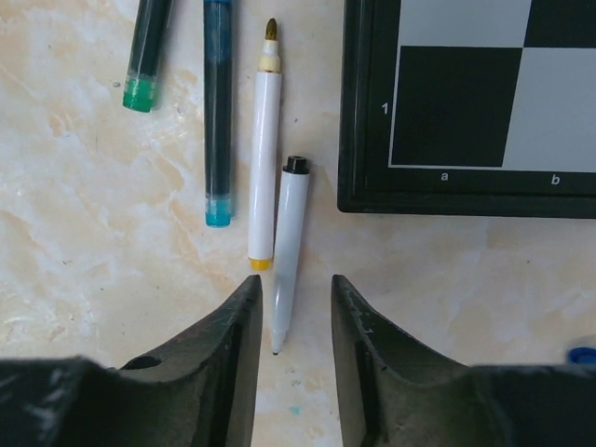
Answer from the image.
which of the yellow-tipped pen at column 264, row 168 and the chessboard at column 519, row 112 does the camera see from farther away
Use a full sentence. Depth comparison of the yellow-tipped pen at column 264, row 168 and the chessboard at column 519, row 112: the farther is the yellow-tipped pen.
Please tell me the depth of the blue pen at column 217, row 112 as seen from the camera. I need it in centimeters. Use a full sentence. The blue pen at column 217, row 112 is at a depth of 13.8 centimeters.
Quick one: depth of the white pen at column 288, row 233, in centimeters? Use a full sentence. Seen from the camera, the white pen at column 288, row 233 lies at a depth of 15.6 centimeters.
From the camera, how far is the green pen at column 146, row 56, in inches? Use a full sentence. The depth of the green pen at column 146, row 56 is 5.3 inches.
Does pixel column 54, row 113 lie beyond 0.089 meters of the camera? yes
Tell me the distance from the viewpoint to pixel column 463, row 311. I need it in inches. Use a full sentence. The distance between the lens and pixel column 463, row 311 is 6.5 inches.
